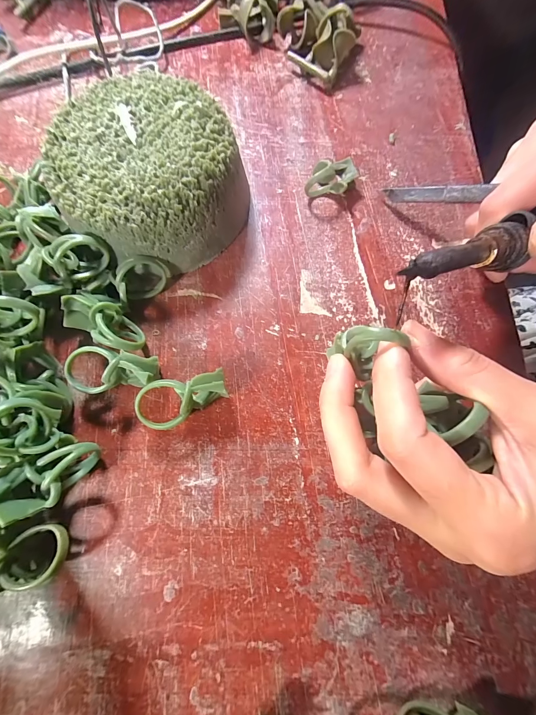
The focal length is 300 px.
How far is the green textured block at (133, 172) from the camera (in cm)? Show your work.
Edge pixels: (42, 172), (245, 172)
Physical size: about 11.9 cm
Apparent size = 245 - 42 = 203 px
Depth = focal length * physical size / apparent size = 300 * 11.9 / 203 = 17.6 cm
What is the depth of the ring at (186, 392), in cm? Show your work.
Edge pixels: (134, 411), (227, 390)
Physical size: about 4.6 cm
Apparent size = sqrt((227 - 134)^2 + (411 - 390)^2) = 95 px
Depth = focal length * physical size / apparent size = 300 * 4.6 / 95 = 14.5 cm
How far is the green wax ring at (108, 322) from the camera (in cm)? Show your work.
Edge pixels: (60, 307), (144, 333)
Physical size: about 4.8 cm
Apparent size = sqrt((144 - 60)^2 + (333 - 307)^2) = 88 px
Depth = focal length * physical size / apparent size = 300 * 4.8 / 88 = 16.4 cm
